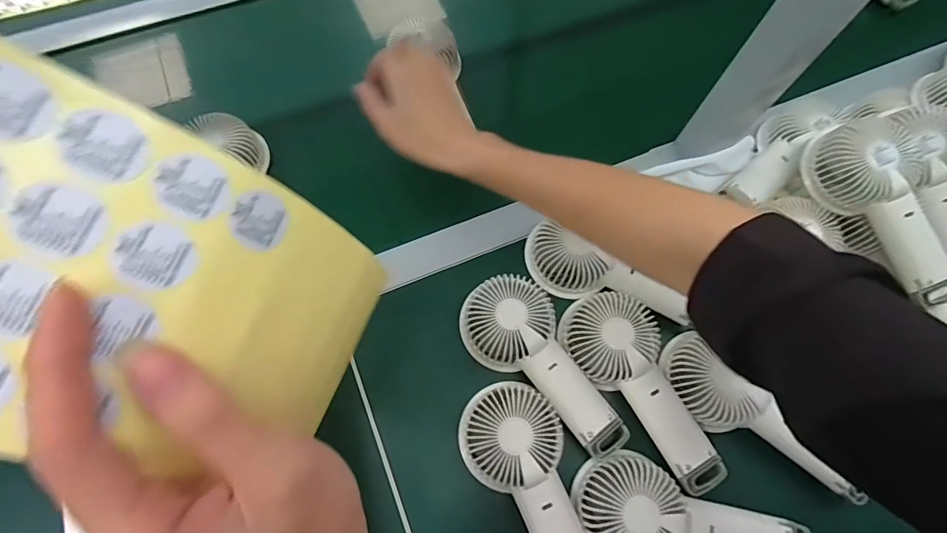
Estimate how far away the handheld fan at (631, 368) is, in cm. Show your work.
Edges: (577, 299), (725, 479)
True size: about 20.6 cm
Size in pixels = sqrt((725 - 577)^2 + (479 - 299)^2) = 233 px
Focal length: about 450 px
Distance = focal length * true size / size in pixels = 450 * 20.6 / 233 = 39.8 cm
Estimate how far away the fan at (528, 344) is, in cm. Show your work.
Edges: (488, 278), (593, 456)
True size: about 18.6 cm
Size in pixels = sqrt((593 - 488)^2 + (456 - 278)^2) = 207 px
Distance = focal length * true size / size in pixels = 450 * 18.6 / 207 = 40.4 cm
